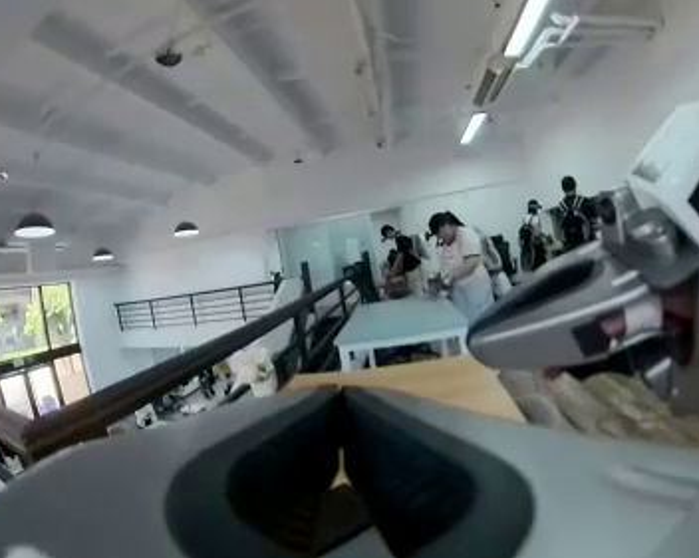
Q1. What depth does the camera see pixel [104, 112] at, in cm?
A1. 286.4 cm from the camera.

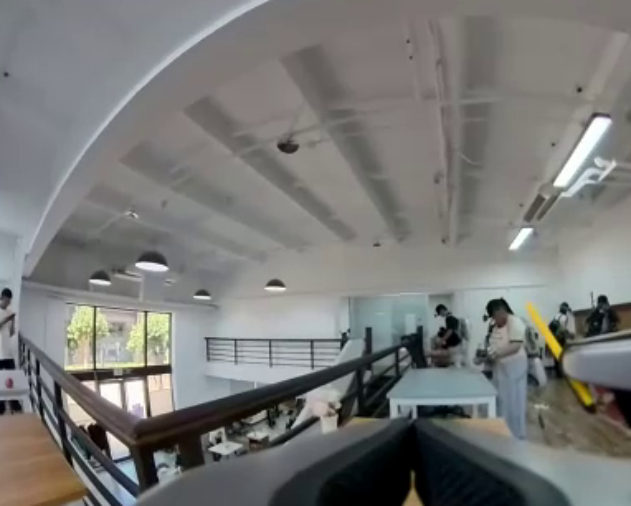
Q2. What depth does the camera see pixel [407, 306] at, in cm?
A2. 545.5 cm from the camera.

